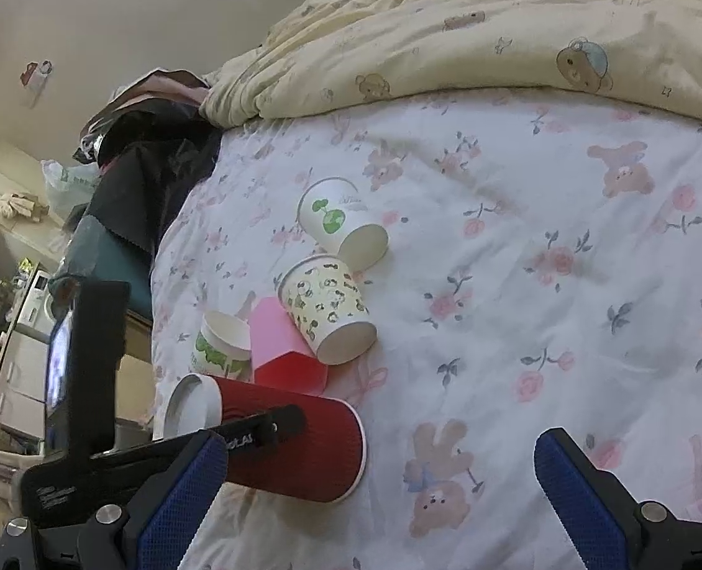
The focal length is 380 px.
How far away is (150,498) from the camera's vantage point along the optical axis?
2.84 inches

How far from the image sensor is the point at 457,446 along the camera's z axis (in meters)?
0.23

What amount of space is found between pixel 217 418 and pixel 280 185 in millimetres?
427

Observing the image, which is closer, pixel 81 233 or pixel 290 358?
pixel 290 358

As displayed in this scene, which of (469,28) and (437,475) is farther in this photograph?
(469,28)

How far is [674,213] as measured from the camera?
7.29 inches

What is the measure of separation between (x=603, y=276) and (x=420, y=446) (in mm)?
170

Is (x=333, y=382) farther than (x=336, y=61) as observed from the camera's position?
No

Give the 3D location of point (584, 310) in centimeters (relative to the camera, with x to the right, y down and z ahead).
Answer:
(14.9, 1.3, 21.2)

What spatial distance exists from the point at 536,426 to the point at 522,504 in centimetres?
4.9

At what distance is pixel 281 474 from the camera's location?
0.23 metres

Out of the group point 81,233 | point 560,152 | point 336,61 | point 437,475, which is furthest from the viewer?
point 81,233

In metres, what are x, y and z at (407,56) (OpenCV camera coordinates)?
(0.061, -0.276, 0.398)

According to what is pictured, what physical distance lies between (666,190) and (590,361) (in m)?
0.14

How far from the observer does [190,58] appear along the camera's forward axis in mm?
1298

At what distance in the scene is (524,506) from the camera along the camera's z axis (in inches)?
6.80

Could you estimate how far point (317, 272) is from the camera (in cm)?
30.9

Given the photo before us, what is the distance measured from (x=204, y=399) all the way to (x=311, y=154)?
43.6 cm

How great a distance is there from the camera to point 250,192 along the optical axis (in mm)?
620

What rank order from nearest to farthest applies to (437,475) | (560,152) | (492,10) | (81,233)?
(437,475)
(560,152)
(492,10)
(81,233)

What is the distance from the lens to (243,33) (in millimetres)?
1291

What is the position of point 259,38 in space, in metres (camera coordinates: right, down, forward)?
(-0.391, -1.028, 1.320)

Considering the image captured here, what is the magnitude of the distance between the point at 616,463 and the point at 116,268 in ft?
2.58
